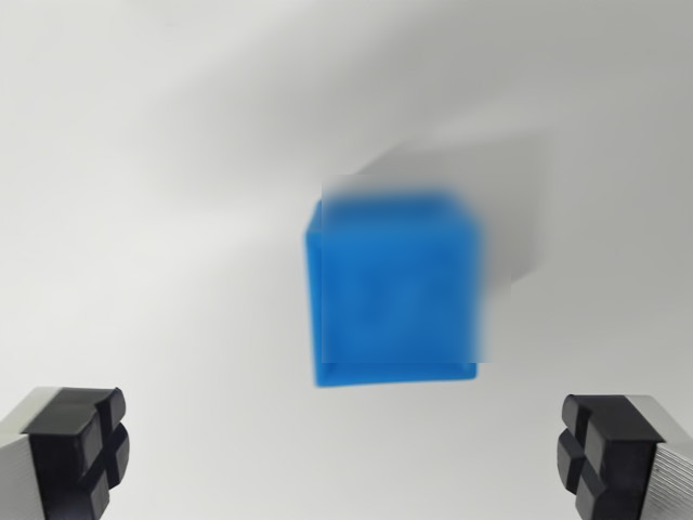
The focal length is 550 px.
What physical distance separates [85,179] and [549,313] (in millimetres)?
193

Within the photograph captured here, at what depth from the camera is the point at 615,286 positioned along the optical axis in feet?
0.740

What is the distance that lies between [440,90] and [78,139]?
13.7 centimetres

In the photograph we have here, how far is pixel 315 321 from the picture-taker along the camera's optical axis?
6.96 inches

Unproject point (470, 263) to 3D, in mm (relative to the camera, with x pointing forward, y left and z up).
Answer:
(171, -36, -1)

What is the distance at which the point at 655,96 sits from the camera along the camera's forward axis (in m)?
0.204

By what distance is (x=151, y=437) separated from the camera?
24.7 centimetres

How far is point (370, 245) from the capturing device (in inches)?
6.68

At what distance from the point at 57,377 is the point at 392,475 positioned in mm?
154

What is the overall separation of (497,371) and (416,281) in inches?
3.44

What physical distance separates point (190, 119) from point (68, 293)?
0.089m

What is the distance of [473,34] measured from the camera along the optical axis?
19.8 centimetres

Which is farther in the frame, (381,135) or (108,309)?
(108,309)

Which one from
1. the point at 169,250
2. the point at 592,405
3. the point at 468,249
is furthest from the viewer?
the point at 169,250

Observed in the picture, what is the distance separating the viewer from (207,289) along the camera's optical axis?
226 millimetres

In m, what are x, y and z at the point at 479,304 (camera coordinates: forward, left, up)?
(0.228, -0.052, -0.018)

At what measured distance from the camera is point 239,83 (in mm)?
203

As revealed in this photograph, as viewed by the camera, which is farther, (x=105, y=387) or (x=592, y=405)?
(x=105, y=387)

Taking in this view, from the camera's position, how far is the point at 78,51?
199 millimetres

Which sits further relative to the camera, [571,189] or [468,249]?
[571,189]

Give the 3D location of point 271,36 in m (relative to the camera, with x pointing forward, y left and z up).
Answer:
(0.198, 0.030, 0.081)

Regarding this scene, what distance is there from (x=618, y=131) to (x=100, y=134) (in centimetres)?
19.5

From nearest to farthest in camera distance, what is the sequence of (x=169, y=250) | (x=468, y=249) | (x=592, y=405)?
(x=592, y=405)
(x=468, y=249)
(x=169, y=250)
